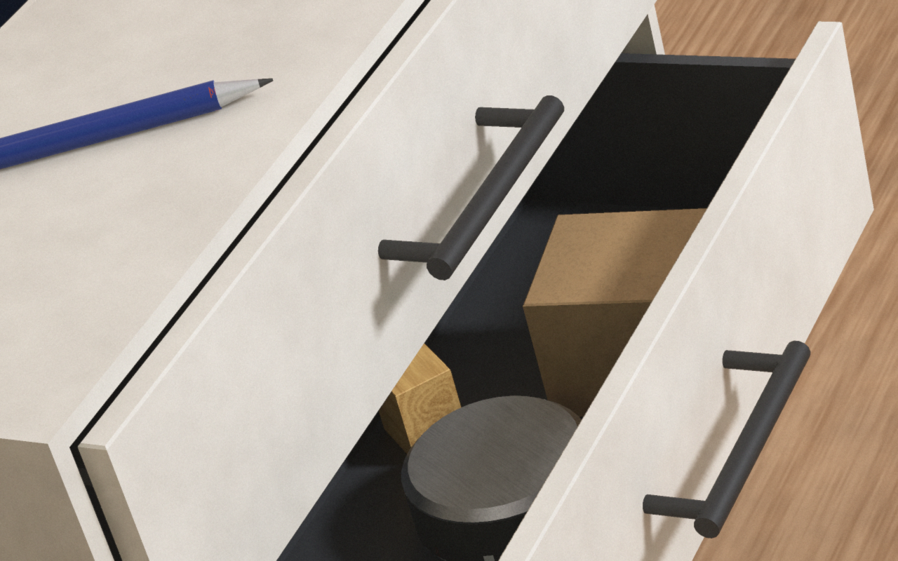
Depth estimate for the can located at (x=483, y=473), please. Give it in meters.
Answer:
The depth is 1.17 m.
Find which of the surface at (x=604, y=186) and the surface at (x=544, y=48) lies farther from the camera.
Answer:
I'd go with the surface at (x=604, y=186).
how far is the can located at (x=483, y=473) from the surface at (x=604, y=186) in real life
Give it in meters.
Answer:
The distance is about 0.25 m.
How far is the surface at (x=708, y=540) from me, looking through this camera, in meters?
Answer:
Approximately 1.36 m.
